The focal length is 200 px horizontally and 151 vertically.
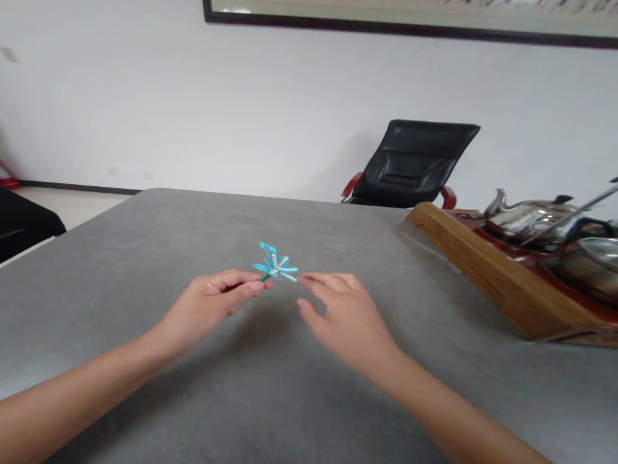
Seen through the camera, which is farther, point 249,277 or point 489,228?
point 489,228

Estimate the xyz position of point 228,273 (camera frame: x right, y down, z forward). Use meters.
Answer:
(-0.093, 0.063, 0.215)

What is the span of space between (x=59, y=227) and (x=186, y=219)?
0.64 m

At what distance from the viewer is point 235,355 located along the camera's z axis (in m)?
0.25

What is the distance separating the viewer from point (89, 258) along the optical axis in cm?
34.2

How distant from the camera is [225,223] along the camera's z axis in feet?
1.75

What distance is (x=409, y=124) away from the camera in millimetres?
1422

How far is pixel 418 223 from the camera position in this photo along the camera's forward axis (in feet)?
2.23

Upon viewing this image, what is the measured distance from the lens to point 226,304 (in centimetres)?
19.2

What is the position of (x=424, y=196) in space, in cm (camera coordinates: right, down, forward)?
(83.2, -34.9, 165.6)

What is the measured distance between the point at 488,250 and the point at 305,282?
0.44m

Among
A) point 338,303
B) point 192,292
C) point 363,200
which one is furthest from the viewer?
point 363,200

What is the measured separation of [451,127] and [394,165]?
0.38 metres

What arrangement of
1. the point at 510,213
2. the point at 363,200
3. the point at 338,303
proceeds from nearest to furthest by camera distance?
the point at 338,303 < the point at 510,213 < the point at 363,200

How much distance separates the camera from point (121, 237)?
413 mm

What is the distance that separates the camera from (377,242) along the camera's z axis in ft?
1.88

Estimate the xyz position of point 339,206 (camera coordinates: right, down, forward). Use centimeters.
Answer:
(10.4, -12.3, 75.1)

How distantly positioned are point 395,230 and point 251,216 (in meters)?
0.43

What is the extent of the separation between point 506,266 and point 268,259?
0.47 m

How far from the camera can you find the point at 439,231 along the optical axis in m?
0.59

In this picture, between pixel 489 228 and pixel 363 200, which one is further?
pixel 363 200

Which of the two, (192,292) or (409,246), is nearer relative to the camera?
(192,292)

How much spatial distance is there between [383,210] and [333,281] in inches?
22.47
